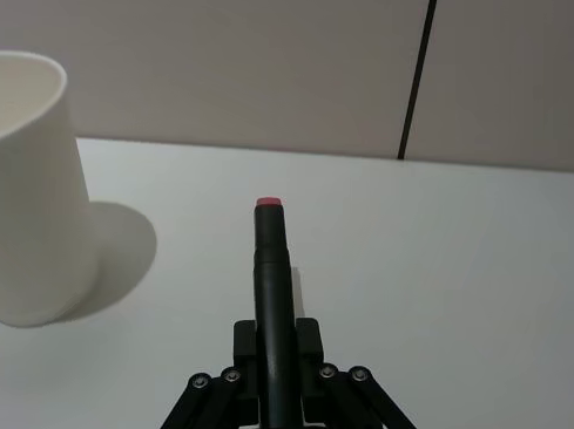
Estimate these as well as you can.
Input: Determine whether the red-tipped pen at column 270, row 254 is positioned at a distance of less than 0.3 meters from the camera. Format: JSON
Output: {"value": true}
Input: From where this photo was taken, how far away is point column 402, row 130 (m)? Format: JSON
Output: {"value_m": 0.329}
Input: What's the camera depth reading for point column 58, row 128 (m)? Format: JSON
Output: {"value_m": 0.193}
Input: How far does the camera sit from point column 17, row 201 (m)? Format: JSON
Output: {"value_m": 0.188}
Input: Can you tell me whether point column 121, row 222 or point column 67, row 273 is closer to the camera? Format: JSON
Output: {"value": "point column 67, row 273"}
Input: What's the 3D distance the red-tipped pen at column 270, row 254 to point column 409, row 392 (m)? Format: JSON
Output: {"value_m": 0.104}
Input: Looking at this photo, what's the depth of point column 409, row 392 (m)? Format: JSON
Output: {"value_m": 0.222}
Input: Measure the straight-line distance from point column 196, row 60 to point column 58, row 128. Report lengths in m. Format: JSON
Output: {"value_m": 0.140}
